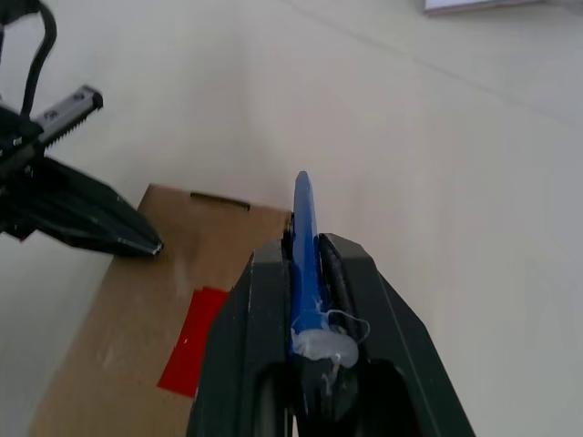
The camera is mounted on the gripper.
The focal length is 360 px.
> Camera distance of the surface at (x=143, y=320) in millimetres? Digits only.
165
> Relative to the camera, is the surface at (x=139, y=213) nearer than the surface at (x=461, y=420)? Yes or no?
No
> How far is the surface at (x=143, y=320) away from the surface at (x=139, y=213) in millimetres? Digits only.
55
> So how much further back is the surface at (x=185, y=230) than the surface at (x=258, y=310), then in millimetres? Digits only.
120
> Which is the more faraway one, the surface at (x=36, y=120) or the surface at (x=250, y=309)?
surface at (x=36, y=120)
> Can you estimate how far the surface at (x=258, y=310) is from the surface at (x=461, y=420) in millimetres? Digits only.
36
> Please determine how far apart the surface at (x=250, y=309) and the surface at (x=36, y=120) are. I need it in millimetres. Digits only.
170
